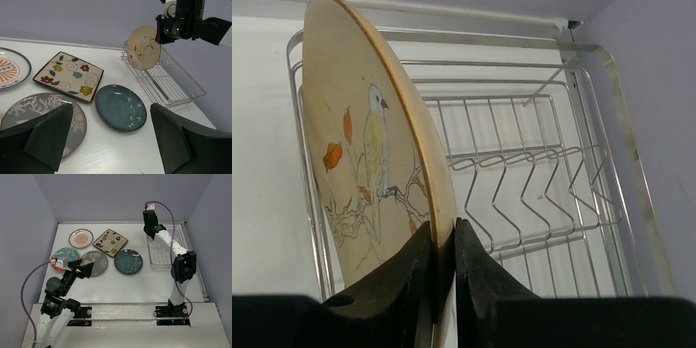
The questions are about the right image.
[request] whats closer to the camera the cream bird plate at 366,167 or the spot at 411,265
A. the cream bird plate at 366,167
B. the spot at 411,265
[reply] B
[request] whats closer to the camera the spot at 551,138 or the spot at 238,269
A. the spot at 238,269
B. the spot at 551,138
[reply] A
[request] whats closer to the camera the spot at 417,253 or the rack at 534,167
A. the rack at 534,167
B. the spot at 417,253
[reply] B
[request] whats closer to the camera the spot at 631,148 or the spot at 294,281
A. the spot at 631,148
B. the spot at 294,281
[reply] B
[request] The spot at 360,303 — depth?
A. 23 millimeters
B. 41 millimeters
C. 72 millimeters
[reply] C
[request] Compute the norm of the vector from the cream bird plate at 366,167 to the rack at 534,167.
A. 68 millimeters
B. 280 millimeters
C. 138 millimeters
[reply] B
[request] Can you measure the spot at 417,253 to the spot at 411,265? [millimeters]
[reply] 11 millimeters
